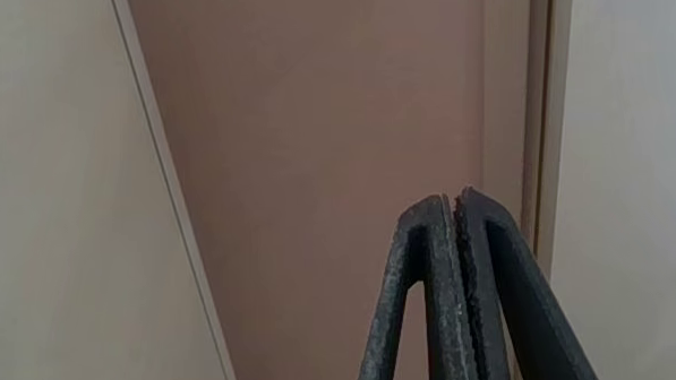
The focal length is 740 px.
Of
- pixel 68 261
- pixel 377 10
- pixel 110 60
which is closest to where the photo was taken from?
pixel 68 261

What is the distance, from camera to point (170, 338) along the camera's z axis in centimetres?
49.0

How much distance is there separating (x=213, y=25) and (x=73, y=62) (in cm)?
21.1

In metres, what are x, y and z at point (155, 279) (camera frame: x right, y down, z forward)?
(-0.116, 0.059, 0.478)

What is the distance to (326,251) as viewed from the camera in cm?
70.3

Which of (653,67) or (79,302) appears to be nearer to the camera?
(79,302)

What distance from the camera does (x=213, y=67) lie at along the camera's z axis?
2.000ft

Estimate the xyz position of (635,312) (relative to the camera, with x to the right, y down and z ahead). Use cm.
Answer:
(26.8, 11.1, 64.1)

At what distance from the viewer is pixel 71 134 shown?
38.3 centimetres

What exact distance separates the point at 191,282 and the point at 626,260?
1.173 ft

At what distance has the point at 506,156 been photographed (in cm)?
60.2

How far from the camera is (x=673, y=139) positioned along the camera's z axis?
547mm

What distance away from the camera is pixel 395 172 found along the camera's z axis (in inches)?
25.66

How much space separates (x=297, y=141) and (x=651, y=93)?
0.286m

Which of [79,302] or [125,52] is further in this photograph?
[125,52]

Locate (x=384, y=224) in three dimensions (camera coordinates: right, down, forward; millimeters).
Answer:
(43, 33, 679)

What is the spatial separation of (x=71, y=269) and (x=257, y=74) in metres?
0.286

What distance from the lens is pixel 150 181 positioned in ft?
1.601

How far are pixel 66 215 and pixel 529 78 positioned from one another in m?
0.350

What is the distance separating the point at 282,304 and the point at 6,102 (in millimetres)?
454

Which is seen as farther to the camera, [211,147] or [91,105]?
[211,147]

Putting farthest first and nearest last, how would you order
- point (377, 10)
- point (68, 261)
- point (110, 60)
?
1. point (377, 10)
2. point (110, 60)
3. point (68, 261)

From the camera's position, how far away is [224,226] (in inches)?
27.31
